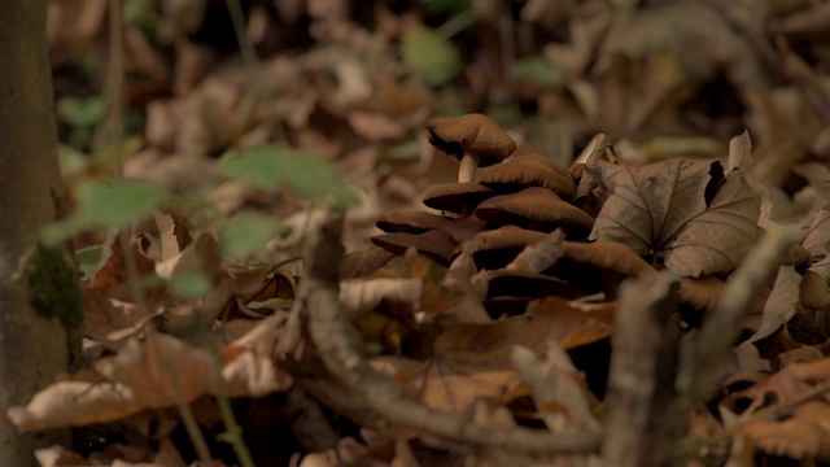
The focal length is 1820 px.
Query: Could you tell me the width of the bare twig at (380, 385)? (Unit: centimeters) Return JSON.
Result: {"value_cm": 1.0}
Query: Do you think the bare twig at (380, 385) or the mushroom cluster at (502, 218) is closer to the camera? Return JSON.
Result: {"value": "bare twig"}
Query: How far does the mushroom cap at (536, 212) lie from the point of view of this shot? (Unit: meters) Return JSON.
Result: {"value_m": 0.676}
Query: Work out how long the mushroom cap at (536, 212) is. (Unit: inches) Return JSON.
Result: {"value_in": 1.7}
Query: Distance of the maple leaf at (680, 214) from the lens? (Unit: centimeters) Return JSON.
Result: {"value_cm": 70.1}
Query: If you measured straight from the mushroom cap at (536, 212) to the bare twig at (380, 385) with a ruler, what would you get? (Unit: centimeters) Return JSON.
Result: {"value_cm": 11.8}
